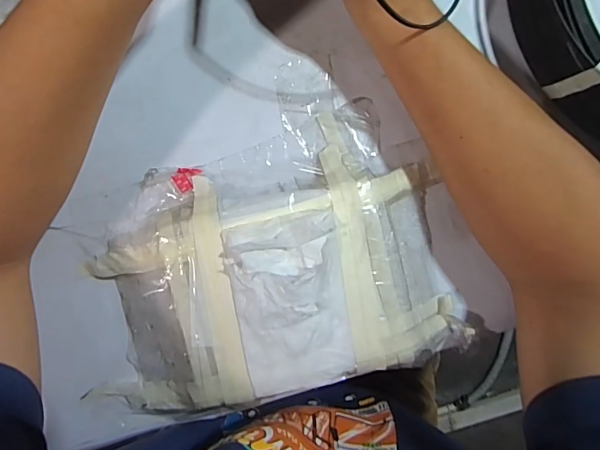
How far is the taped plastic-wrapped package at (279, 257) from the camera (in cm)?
30.8
